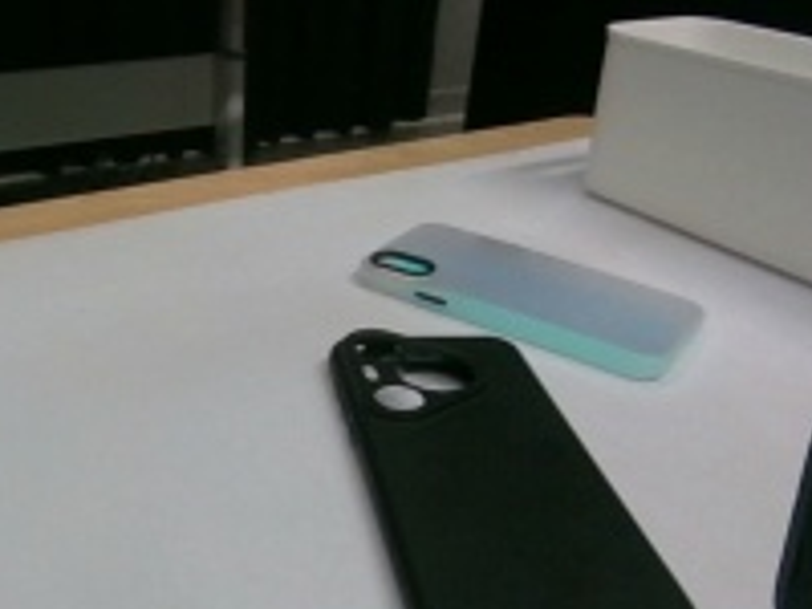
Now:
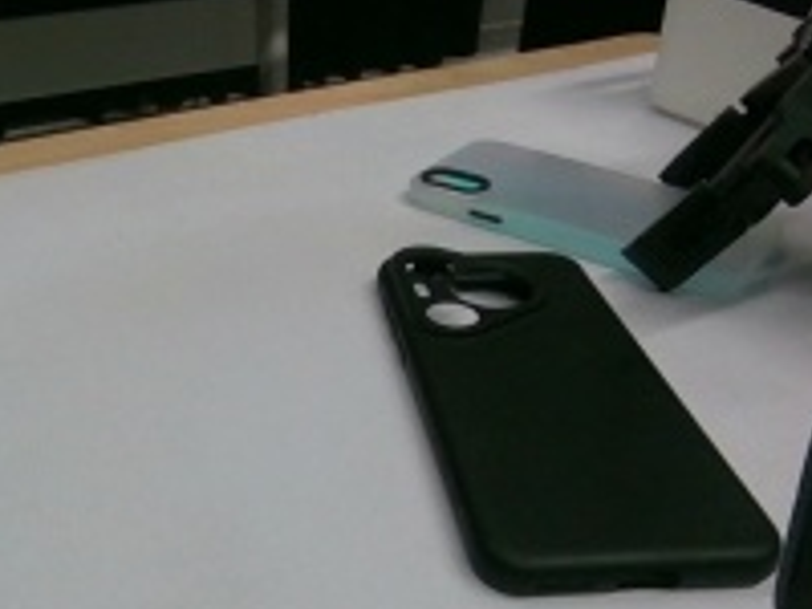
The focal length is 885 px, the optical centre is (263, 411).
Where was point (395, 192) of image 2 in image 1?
[347, 273]
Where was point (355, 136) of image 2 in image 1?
[308, 215]
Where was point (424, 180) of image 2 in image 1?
[373, 262]
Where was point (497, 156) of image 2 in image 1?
[442, 239]
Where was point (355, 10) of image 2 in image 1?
[308, 74]
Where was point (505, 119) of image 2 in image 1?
[450, 201]
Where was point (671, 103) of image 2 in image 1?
[605, 188]
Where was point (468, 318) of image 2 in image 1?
[415, 401]
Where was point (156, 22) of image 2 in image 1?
[115, 82]
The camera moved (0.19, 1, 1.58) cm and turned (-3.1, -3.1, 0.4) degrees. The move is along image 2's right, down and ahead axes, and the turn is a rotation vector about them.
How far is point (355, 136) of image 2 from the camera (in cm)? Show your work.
Same point in image 1: (308, 215)
Lens distortion: small
Without the rotation = (308, 215) rotated by (3.1, 3.1, -0.4) degrees = (356, 163)
Parallax in y = 163 − 136 = 27 px
Pixels from centre = 163 − 411 = -248 px
Depth = (focal length × move down − pixels from centre × move ahead) ÷ parallax = (885 × 1 − (-248) × 1.58) ÷ 27 = (885 − (-391.84)) ÷ 27 = 1276.84 ÷ 27 = 47.3 cm
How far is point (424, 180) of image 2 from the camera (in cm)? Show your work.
Same point in image 1: (373, 262)
Lens distortion: small
Without the rotation = (373, 262) rotated by (3.1, 3.1, -0.4) degrees = (422, 210)
Parallax in y = 210 − 180 = 30 px
Pixels from centre = 210 − 411 = -201 px
Depth = (focal length × move down − pixels from centre × move ahead) ÷ parallax = (885 × 1 − (-201) × 1.58) ÷ 30 = (885 − (-317.58)) ÷ 30 = 1202.58 ÷ 30 = 40.1 cm
